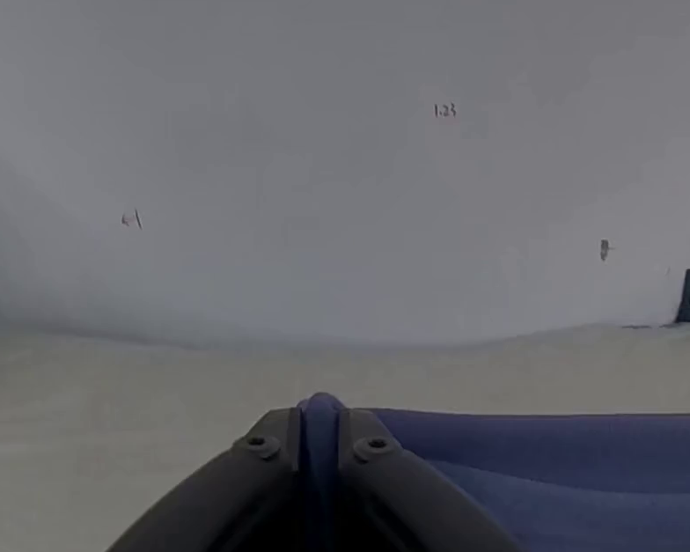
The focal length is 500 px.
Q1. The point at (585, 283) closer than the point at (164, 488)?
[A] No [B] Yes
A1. [A]

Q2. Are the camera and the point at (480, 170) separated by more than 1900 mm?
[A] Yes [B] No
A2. [B]

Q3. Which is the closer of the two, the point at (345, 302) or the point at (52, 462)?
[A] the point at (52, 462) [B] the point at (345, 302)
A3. [A]

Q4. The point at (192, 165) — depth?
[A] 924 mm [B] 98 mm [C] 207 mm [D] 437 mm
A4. [A]

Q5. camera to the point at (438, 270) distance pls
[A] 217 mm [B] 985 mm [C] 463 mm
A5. [B]

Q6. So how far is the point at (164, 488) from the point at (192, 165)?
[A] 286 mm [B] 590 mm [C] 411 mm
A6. [B]

